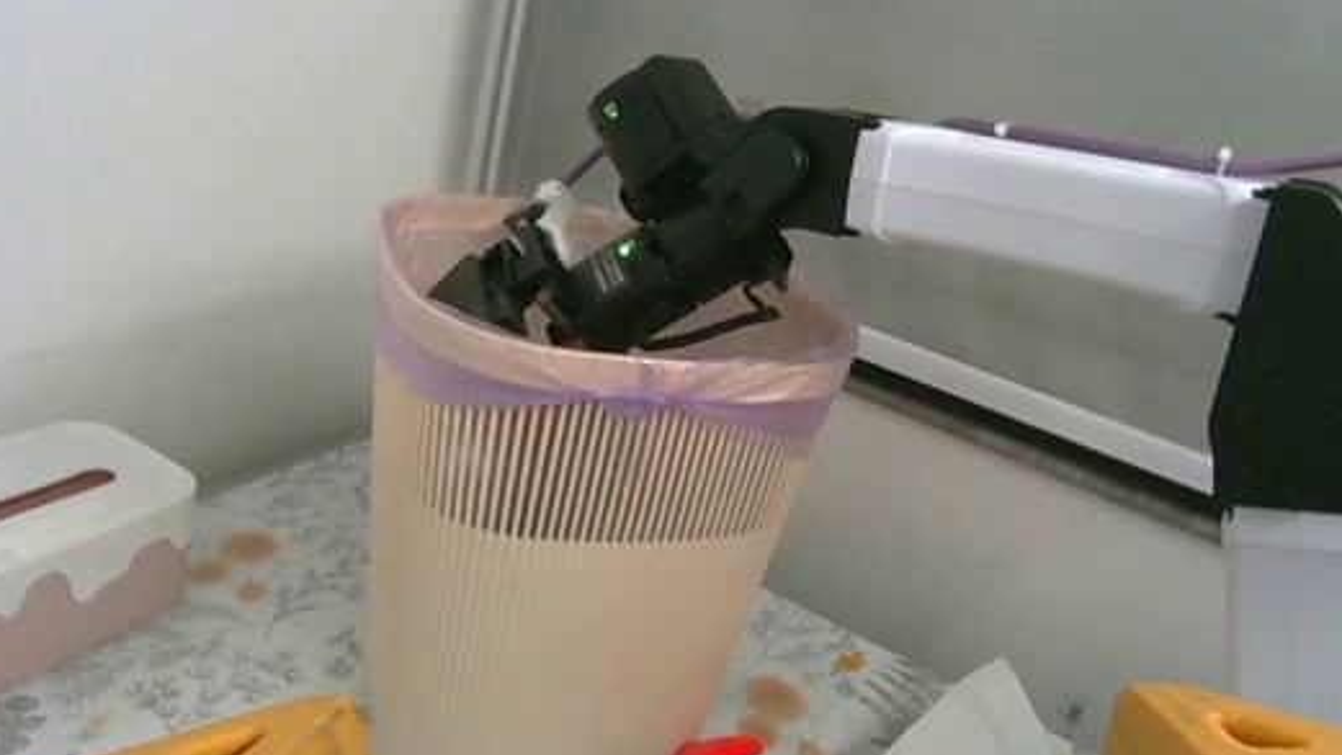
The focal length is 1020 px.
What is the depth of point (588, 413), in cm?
45.9
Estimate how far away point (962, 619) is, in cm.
93.3
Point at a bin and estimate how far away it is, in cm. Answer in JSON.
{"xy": [580, 506], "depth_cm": 48.5}
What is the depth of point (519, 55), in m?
0.947
